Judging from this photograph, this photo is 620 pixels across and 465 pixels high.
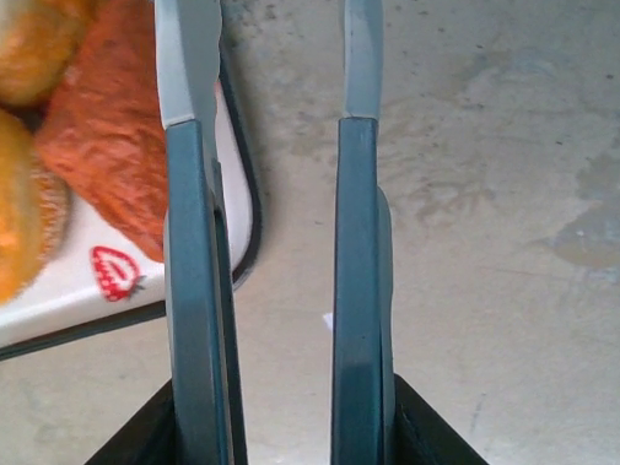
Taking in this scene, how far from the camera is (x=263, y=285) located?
0.826 feet

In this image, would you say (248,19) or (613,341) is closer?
(613,341)

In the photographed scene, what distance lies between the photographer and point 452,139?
22.3cm

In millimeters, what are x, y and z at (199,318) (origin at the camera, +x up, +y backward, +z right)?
(-15, -81, -19)

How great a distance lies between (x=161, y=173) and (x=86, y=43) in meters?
0.09

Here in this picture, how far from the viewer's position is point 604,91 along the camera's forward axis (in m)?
0.20

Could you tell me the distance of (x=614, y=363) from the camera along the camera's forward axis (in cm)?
20.3

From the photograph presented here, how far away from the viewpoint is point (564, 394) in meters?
0.21

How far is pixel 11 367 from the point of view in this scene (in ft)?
1.02

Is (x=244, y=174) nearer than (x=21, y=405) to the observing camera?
Yes

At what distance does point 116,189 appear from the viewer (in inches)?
9.07

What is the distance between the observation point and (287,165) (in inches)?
9.73

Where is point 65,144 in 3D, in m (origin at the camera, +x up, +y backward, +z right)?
(0.044, -0.230, -0.121)

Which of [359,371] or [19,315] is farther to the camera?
[19,315]

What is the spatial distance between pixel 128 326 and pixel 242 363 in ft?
0.23

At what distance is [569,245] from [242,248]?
5.74 inches

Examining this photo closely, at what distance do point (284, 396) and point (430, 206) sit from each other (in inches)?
4.77
